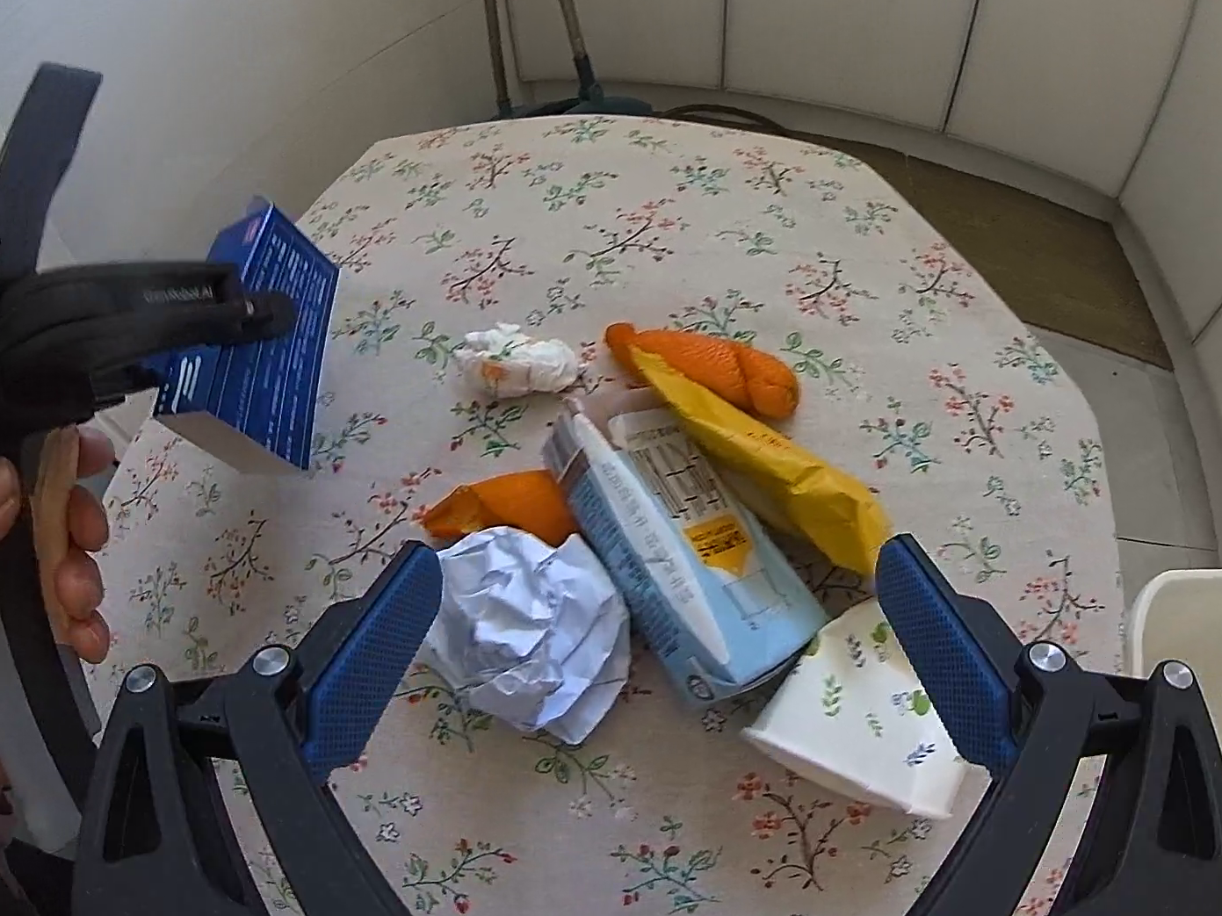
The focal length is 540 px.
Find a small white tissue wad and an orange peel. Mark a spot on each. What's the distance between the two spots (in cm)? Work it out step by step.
Small white tissue wad: at (519, 363), depth: about 24.4 cm
Orange peel: at (721, 363), depth: about 24.4 cm
Gap in the image plane: about 9.2 cm
Depth gap = 24.4 - 24.4 = 0.0 cm
Total distance = sqrt(gap in the image plane^2 + depth gap^2) = sqrt(9.2^2 + 0.0^2) = 9.2 cm
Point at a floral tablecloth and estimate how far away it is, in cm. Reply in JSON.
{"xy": [669, 227], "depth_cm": 32.2}
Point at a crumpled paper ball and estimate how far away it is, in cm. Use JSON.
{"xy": [529, 631], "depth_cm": 13.0}
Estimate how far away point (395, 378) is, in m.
0.269
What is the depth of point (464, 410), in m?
0.258
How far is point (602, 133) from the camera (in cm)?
38.1
